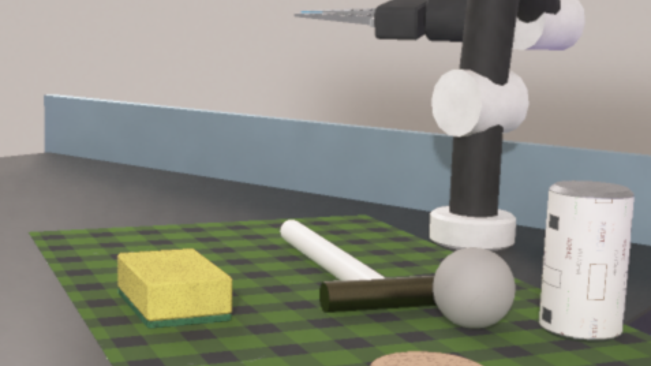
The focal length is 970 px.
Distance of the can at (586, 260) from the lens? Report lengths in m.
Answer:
About 0.772 m.
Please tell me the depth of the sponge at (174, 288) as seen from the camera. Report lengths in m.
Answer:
About 0.778 m.
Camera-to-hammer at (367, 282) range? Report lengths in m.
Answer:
About 0.845 m.
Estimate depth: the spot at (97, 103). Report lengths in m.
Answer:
About 1.697 m.
